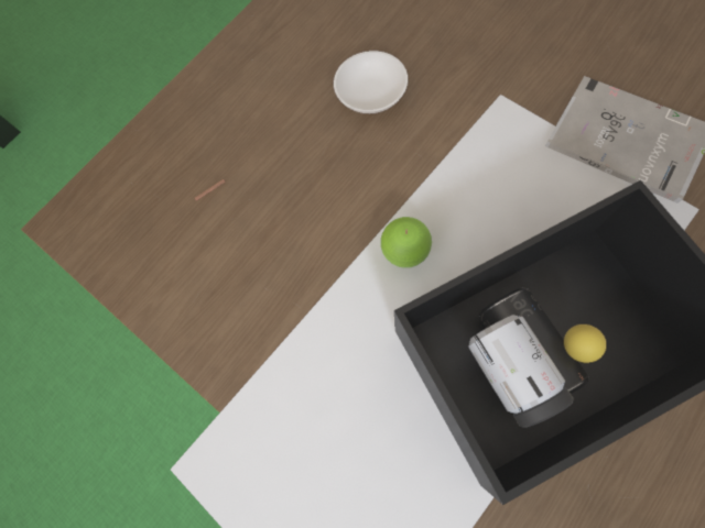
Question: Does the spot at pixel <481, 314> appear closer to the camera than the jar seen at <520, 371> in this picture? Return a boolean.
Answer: false

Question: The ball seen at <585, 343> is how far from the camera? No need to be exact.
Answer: 465mm

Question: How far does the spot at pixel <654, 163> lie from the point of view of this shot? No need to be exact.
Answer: 606mm

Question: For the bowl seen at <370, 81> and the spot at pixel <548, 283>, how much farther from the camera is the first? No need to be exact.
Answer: 126mm

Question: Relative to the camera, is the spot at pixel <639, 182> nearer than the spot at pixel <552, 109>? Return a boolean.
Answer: true

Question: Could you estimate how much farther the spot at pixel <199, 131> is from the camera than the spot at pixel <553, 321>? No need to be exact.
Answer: 149mm

